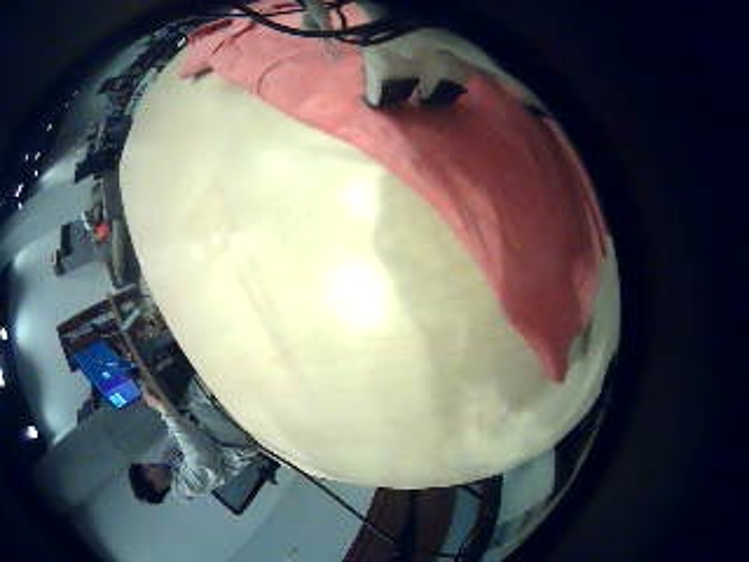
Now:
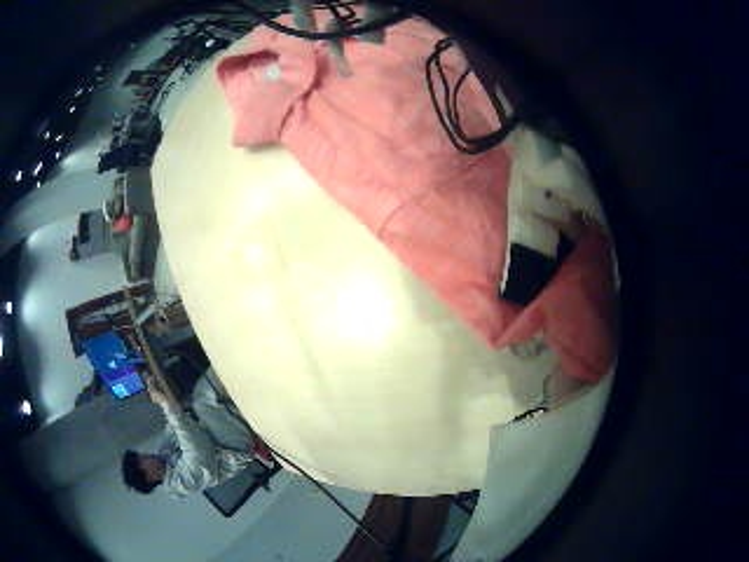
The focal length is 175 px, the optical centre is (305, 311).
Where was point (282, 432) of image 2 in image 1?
[268, 427]
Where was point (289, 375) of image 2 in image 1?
[260, 364]
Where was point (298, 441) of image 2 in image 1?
[286, 436]
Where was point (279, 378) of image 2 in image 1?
[251, 368]
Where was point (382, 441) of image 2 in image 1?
[378, 434]
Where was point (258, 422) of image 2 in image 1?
[244, 418]
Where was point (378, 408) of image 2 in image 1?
[367, 397]
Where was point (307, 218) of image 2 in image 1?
[253, 165]
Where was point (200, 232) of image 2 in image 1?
[157, 215]
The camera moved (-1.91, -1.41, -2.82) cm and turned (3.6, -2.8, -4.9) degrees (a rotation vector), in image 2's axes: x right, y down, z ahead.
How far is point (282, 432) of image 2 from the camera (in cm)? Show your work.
Same point in image 1: (268, 427)
Lens distortion: too large to triangulate
Depth by eye ~ 22.5 cm
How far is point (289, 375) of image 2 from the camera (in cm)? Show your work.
Same point in image 1: (260, 364)
Lens distortion: small
Without the rotation = (260, 364) rotated by (-3.6, 2.8, 4.9) degrees = (263, 372)
Disparity in x = 263 - 289 = -26 px
Pixels from centre = 263 - 305 = -42 px
Depth = (focal length * move right - pixels from centre * move ahead) / disparity = (175 * (-1.91) - (-42) * (-2.82)) / (-26) = (-334.25 - 118.44) / (-26) = -452.69 / (-26) = 17.4 cm
